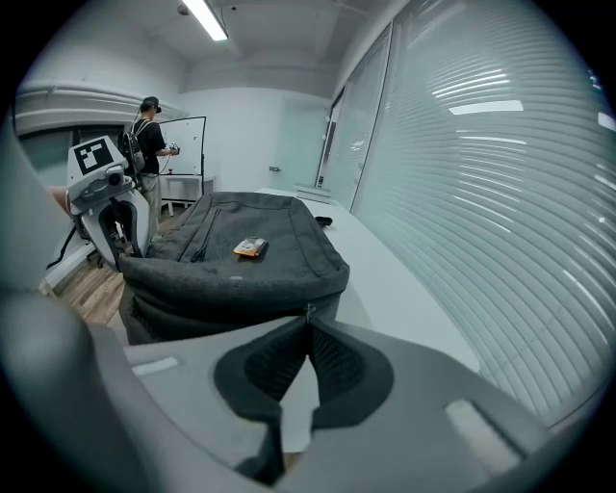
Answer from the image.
Operator: the surface at x=227, y=127 further from lens than the surface at x=252, y=220
(Y/N)
Robot: Y.
Operator: Work out how far the surface at x=387, y=273 is from the surface at x=252, y=220. I need it in centimeters.
Robot: The Euclidean distance from the surface at x=387, y=273 to the surface at x=252, y=220 measures 36.0 centimetres.
Operator: Along the viewing direction, how far away is the surface at x=260, y=333, in centimeters?
Robot: The distance between the lens and the surface at x=260, y=333 is 7.5 centimetres.
Operator: How far does the surface at x=387, y=273 lie from the point of view of this shot, in centimeters?
Robot: In camera coordinates, the surface at x=387, y=273 has a depth of 35.2 centimetres.
Operator: Not the pixel distance, the real one: how far is the surface at x=227, y=127 from the surface at x=196, y=181, in centimeters?
Robot: A straight line from the surface at x=227, y=127 to the surface at x=196, y=181 would be 112.3 centimetres long.
Operator: What depth would a depth sensor at the camera report for the surface at x=196, y=181, in centimeters?
Robot: The depth of the surface at x=196, y=181 is 203.2 centimetres.
Operator: Which one is less deep in the scene, the surface at x=384, y=303 or the surface at x=320, y=269?
Robot: Looking at the surface at x=384, y=303 and the surface at x=320, y=269, the camera sits closer to the surface at x=320, y=269.
Operator: dist the surface at x=320, y=269 to the surface at x=384, y=303, in centimeters?
Robot: The Euclidean distance from the surface at x=320, y=269 to the surface at x=384, y=303 measures 15.6 centimetres.
